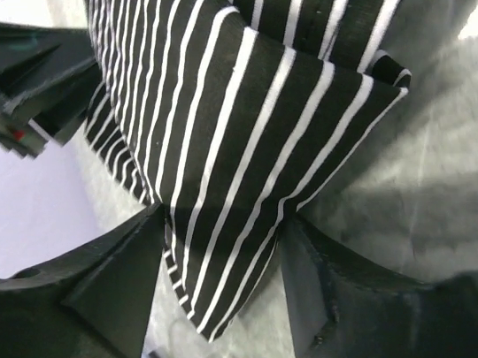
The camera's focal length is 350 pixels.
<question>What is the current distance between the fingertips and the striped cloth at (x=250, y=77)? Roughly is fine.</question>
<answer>8 centimeters</answer>
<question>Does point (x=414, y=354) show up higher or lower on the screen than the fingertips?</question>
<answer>lower</answer>
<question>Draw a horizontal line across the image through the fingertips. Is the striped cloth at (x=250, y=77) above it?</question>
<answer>yes</answer>
